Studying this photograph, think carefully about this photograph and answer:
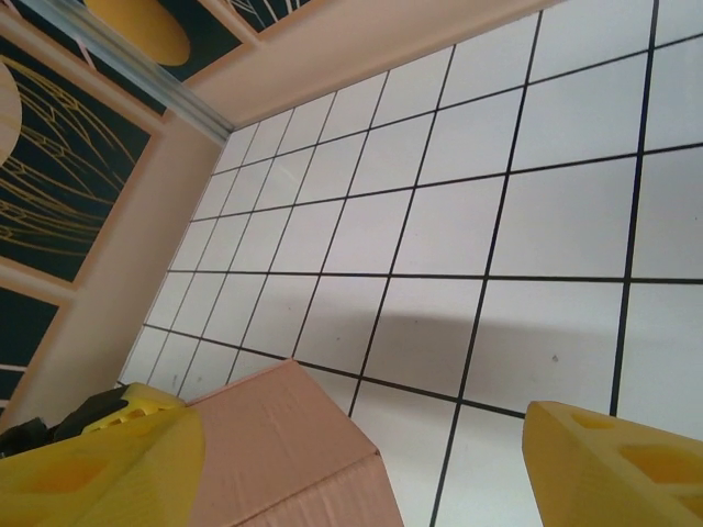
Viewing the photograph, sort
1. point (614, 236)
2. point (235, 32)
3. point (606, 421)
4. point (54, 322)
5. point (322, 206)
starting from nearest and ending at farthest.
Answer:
point (606, 421) < point (614, 236) < point (322, 206) < point (235, 32) < point (54, 322)

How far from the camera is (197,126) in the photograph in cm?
87.5

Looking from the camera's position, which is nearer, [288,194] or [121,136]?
[288,194]

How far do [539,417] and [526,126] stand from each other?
0.363m

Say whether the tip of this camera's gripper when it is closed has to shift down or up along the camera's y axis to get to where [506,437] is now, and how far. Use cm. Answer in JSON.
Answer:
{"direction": "down", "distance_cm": 7.9}

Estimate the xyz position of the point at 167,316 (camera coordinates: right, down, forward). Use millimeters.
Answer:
(-295, 78, 694)

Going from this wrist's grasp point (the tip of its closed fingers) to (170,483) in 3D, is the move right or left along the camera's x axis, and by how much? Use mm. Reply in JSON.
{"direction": "left", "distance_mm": 36}

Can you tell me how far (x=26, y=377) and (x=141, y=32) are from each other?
59.1cm

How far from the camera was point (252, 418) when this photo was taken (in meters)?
0.227

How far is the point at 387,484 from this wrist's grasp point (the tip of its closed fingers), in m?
0.104

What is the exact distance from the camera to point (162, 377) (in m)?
0.622

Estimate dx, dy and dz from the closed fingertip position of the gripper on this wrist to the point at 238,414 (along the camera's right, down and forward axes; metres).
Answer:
(-0.063, 0.045, 0.142)

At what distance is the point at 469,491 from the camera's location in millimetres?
290

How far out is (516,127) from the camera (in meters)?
0.396

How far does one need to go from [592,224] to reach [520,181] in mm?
77

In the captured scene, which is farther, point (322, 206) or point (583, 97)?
point (322, 206)

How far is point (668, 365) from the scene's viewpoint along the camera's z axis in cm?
24.9

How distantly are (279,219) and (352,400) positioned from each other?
29.8 cm

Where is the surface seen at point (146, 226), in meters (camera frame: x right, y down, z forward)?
(-0.380, -0.077, 0.802)

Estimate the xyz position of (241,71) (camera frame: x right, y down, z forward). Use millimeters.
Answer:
(-188, -335, 737)

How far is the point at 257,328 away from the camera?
0.523 metres

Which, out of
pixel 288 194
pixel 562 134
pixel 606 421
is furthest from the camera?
pixel 288 194

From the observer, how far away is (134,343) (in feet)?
2.435

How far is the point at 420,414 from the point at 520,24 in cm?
40.6

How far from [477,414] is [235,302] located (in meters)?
0.370

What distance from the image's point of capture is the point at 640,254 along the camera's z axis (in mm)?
284

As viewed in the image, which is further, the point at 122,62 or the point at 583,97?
the point at 122,62
